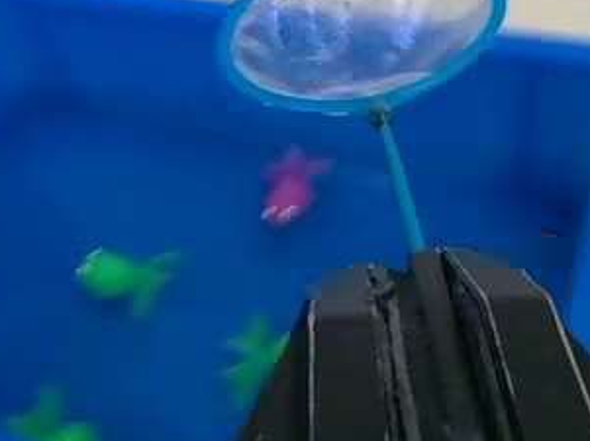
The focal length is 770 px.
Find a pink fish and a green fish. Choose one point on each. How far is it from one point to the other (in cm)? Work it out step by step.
Pink fish: pixel (295, 171), depth ≈ 32.2 cm
Green fish: pixel (106, 273), depth ≈ 29.8 cm
Offset in the image plane ≈ 8.3 cm
Depth offset = 32.2 − 29.8 = 2.4 cm
Straight-line distance = √(offset in the image plane² + depth offset²) = √(8.3² + 2.4²) = 8.6 cm
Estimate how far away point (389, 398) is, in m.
0.065
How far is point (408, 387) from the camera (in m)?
0.067
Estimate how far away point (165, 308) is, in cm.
29.9
